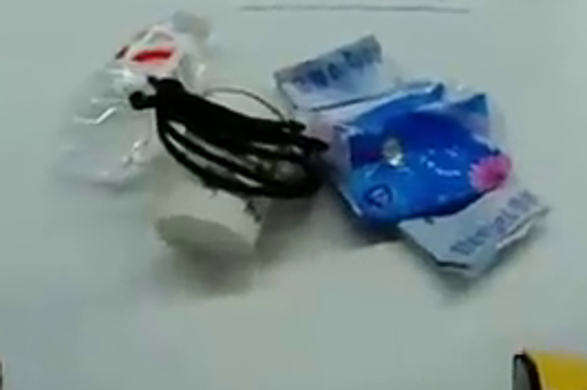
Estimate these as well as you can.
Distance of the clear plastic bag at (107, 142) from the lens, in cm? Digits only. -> 28.7
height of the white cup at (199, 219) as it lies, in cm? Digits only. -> 5.4
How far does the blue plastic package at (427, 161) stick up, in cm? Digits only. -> 4.5
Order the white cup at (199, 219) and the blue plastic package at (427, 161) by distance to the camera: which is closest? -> white cup
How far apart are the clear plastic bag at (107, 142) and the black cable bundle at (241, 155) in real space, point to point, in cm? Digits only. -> 9.6
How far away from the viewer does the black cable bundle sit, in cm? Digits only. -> 24.8
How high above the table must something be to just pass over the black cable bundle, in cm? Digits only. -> 7.8
